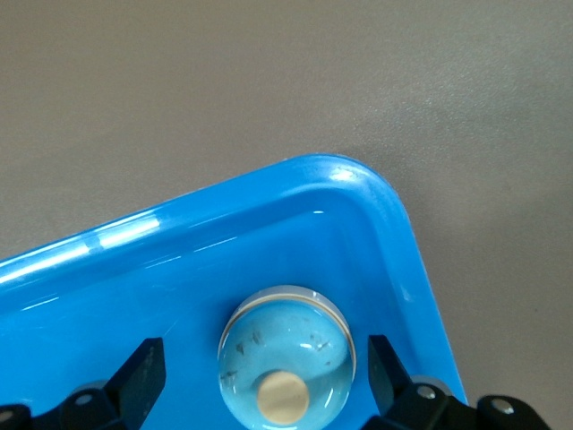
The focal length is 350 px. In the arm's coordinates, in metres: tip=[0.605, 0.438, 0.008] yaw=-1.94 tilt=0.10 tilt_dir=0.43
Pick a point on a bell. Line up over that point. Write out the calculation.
Bell: at (286, 354)
Going straight down, the gripper lands at: (265, 342)
Error right in the picture ~ 0.012 m
Error up in the picture ~ 0.007 m (as if seen from straight overhead; perspective puts the point's pixel below the landing spot)
Picture right, in the arm's axes = (cos(yaw), sin(yaw)) = (cos(-1.94), sin(-1.94)) = (-0.361, -0.933)
Picture up, in the arm's axes = (-sin(yaw), cos(yaw)) = (0.933, -0.361)
Move = error right * picture right + error up * picture up = 0.012 * (-0.361, -0.933) + 0.007 * (0.933, -0.361) = (0.002, -0.014) m
New position = tip + move = (0.605, 0.438) + (0.002, -0.014) = (0.607, 0.424) m
Length of the move = sqrt(0.002**2 + (-0.014)**2) = 0.014 m
Lined up before moving (within 0.02 m)? 0.014 < 0.02, so yes
